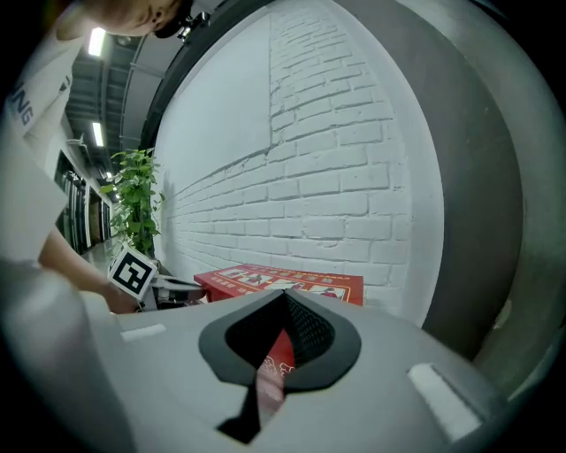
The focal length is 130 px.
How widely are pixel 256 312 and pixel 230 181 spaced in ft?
1.89

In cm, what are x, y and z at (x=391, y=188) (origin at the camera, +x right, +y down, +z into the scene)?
(25.3, -8.5, 26.1)

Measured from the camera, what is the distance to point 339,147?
314 mm

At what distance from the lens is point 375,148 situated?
267 millimetres

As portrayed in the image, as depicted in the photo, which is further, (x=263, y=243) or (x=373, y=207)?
(x=263, y=243)

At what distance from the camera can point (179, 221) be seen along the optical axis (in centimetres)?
95.4

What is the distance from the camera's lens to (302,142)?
36.7 cm

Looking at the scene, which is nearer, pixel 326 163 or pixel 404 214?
pixel 404 214

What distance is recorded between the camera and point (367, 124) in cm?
26.7

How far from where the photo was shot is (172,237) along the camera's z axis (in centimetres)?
110.0

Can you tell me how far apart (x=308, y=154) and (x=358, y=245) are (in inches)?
11.38

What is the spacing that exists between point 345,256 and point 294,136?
38.8cm

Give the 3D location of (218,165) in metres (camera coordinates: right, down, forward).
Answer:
(-0.320, -0.294, 0.585)

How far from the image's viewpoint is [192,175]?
759 millimetres

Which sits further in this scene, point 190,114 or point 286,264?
point 190,114

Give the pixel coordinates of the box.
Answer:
(291, 276)

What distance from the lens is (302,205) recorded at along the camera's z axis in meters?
0.39

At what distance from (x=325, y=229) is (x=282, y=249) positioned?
158 mm
